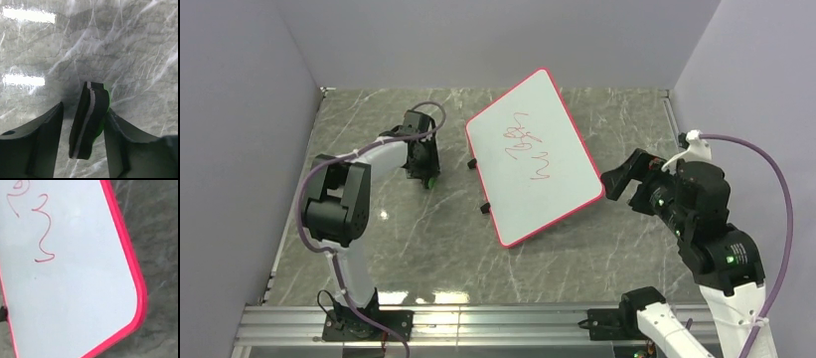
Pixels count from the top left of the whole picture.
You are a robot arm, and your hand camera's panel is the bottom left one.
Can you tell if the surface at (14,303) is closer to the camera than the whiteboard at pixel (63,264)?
No

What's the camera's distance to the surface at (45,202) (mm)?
About 377 mm.

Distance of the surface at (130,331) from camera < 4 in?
No

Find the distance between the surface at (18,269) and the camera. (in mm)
It's about 460 mm away.

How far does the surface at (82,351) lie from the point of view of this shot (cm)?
31.6 cm or so.

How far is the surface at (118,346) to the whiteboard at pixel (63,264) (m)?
Estimated: 0.160 m.

